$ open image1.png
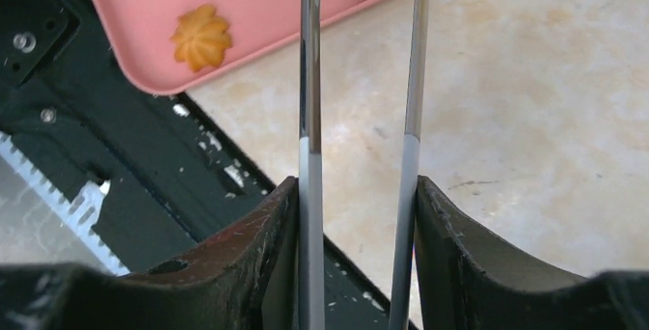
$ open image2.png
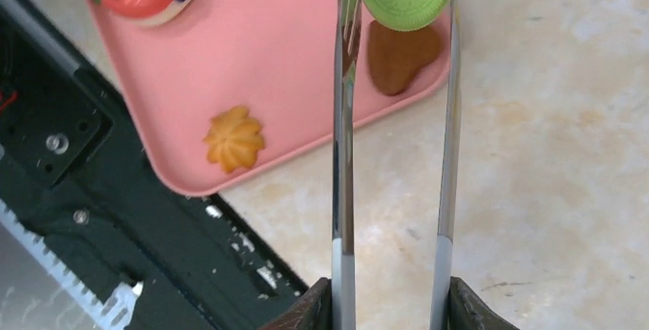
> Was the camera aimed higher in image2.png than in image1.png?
Yes.
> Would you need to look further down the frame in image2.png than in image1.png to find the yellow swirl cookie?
Yes.
